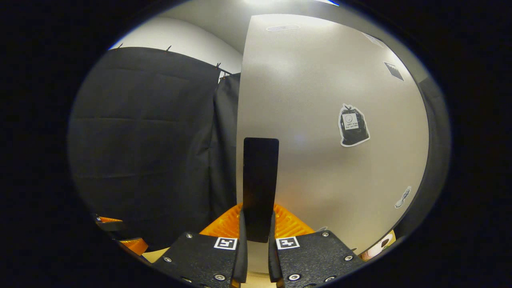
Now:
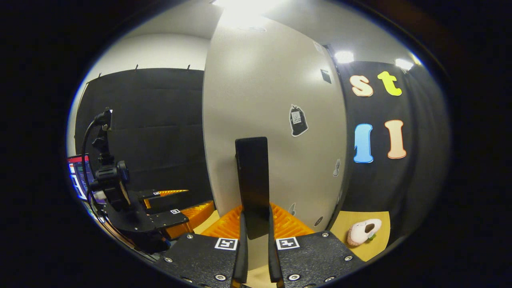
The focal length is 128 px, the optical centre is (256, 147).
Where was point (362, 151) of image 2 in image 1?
hidden
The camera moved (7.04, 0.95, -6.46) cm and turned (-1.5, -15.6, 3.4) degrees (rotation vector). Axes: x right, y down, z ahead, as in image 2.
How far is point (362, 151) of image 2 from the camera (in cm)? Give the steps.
In image 1: hidden, so can't triangulate
Depth by eye ≈ 63.8 cm
